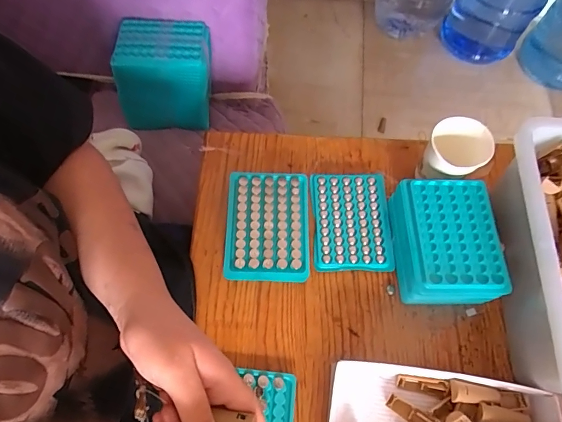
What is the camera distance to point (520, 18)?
47.03 inches

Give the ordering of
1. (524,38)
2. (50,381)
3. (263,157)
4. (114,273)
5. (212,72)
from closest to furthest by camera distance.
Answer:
(50,381) → (114,273) → (263,157) → (212,72) → (524,38)

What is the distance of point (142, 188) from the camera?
1.688 feet

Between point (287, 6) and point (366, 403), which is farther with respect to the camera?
point (287, 6)

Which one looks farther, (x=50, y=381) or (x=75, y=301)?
(x=75, y=301)

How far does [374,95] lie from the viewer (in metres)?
1.383

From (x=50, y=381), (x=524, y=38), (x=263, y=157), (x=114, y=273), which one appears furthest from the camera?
(x=524, y=38)

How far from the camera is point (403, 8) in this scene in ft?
4.293

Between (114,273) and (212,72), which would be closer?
(114,273)

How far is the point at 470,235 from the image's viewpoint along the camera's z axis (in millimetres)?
410

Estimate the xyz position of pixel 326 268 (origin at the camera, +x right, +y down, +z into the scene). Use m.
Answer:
(0.053, 0.068, 0.447)

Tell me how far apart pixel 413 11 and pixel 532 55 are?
1.428 ft

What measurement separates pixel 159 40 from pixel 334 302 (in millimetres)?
433

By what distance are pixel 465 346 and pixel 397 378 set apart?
3.53 inches

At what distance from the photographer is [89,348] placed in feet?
1.029

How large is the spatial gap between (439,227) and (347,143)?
17.4 cm

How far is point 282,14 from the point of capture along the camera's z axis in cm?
143.6

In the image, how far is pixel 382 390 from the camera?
396 mm

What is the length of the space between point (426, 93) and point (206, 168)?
3.628ft

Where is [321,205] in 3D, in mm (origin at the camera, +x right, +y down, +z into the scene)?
(50, -6, 474)

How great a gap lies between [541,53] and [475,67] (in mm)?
194

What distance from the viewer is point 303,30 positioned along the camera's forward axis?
1.422m

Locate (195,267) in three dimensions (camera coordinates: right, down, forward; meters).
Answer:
(-0.100, 0.067, 0.445)
